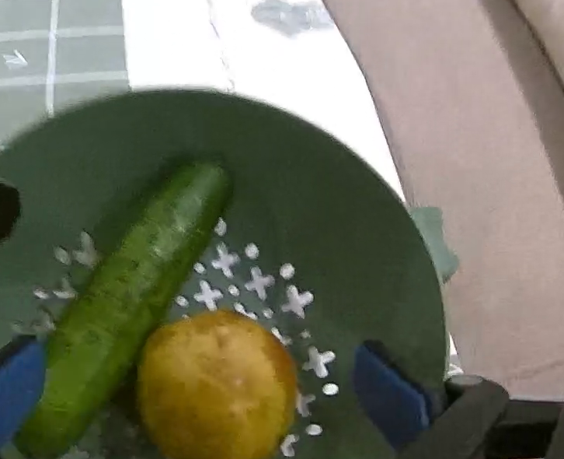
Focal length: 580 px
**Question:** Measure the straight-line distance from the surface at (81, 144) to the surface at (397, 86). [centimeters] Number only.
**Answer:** 23.8

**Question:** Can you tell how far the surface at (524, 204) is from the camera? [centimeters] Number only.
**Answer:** 36.9

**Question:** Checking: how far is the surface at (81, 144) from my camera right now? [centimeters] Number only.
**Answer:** 23.6

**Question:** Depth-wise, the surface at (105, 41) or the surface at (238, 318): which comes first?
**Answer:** surface at (238, 318)

